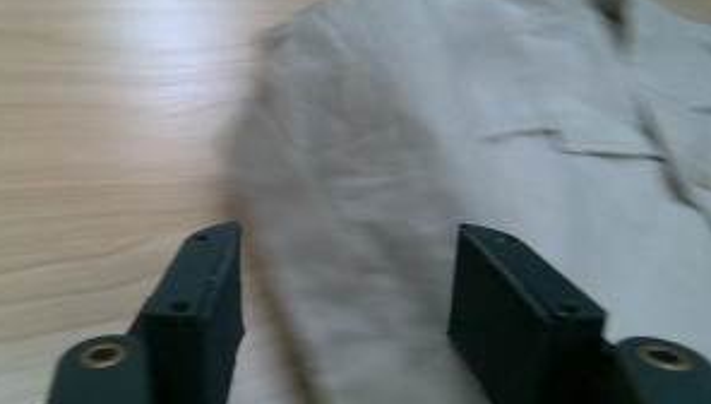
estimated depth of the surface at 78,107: 15.6cm
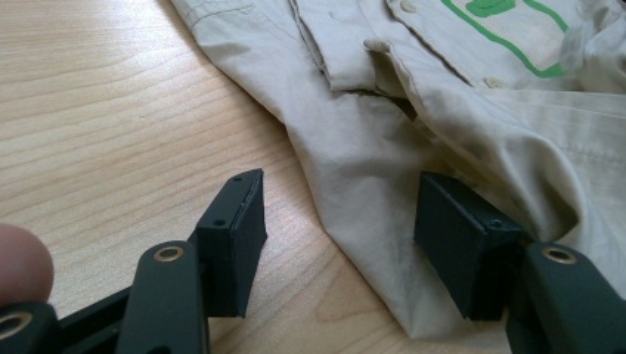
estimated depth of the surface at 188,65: 14.2cm
